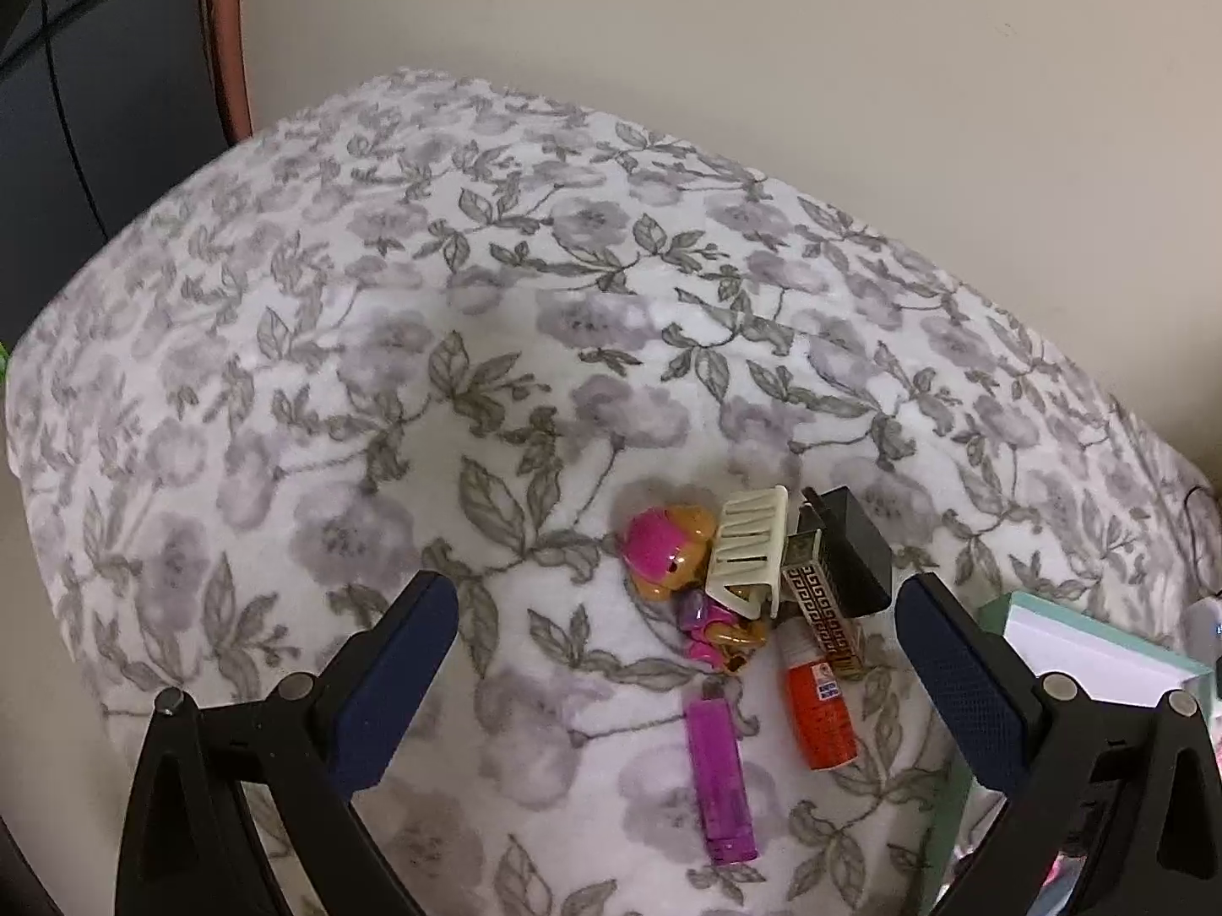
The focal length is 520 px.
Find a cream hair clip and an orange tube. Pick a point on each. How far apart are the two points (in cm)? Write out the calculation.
Cream hair clip: at (748, 553), depth ~ 20.5 cm
Orange tube: at (820, 709), depth ~ 19.7 cm
Gap across the image ~ 8.0 cm
Depth gap = 20.5 - 19.7 = 0.8 cm
Straight-line distance = sqrt(gap across the image**2 + depth gap**2) = sqrt(8.0**2 + 0.8**2) = 8.0 cm
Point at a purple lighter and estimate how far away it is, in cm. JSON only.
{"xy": [723, 777], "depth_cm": 18.3}
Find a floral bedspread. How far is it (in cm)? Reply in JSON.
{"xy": [339, 371], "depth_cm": 26.5}
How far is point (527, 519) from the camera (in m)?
0.243
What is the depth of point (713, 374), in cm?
31.2
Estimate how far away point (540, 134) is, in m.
0.452
